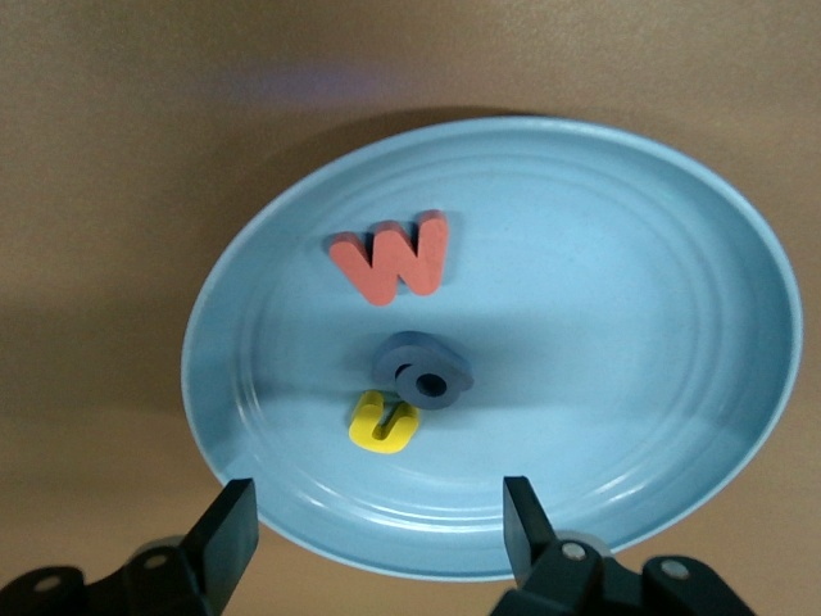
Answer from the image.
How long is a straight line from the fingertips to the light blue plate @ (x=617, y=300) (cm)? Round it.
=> 10cm
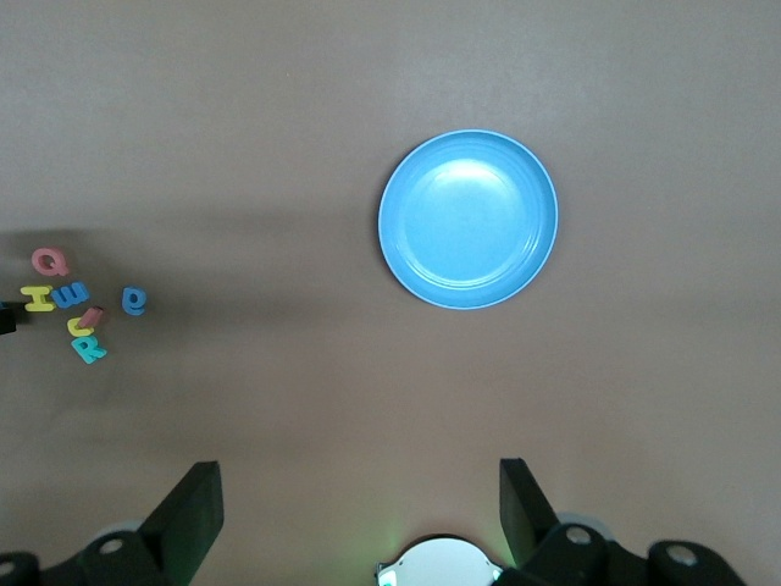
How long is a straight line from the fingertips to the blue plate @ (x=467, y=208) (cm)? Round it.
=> 41cm
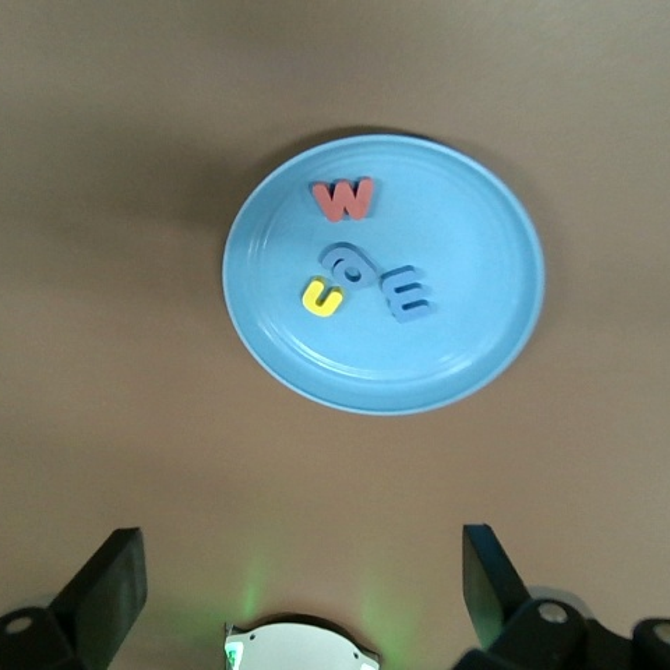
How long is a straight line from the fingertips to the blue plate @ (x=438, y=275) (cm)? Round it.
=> 22cm
